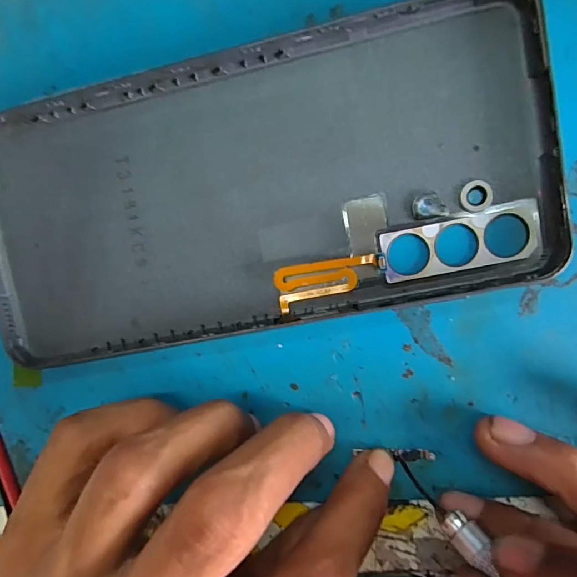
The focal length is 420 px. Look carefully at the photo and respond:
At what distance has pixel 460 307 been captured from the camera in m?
0.118

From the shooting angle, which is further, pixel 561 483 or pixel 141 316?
pixel 141 316

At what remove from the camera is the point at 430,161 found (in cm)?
11.7

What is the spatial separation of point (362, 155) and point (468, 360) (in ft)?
0.212

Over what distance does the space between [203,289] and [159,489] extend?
0.059 metres

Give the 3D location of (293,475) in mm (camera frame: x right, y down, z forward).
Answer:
(1, 42, 93)

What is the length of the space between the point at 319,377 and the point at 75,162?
9.8 cm

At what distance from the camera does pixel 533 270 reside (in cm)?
11.3

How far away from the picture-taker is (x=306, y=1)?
0.121m

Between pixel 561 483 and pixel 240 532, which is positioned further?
pixel 561 483

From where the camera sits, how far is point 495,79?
0.374 feet

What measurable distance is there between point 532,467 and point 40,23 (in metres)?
0.185

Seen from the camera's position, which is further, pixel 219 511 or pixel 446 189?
pixel 446 189

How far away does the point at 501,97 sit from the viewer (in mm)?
114

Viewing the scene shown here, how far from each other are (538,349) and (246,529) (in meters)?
0.090

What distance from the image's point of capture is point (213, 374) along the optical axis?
0.424 feet

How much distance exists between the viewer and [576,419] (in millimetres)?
115

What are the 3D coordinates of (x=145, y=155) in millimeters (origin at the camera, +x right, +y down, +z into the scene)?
(-42, -39, 128)

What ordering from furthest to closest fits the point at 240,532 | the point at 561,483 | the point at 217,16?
the point at 217,16 → the point at 561,483 → the point at 240,532

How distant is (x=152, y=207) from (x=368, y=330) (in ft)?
0.241

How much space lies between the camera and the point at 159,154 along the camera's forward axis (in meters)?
0.128

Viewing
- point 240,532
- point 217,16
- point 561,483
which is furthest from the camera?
point 217,16

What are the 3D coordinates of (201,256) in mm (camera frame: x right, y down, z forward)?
(-26, -9, 127)
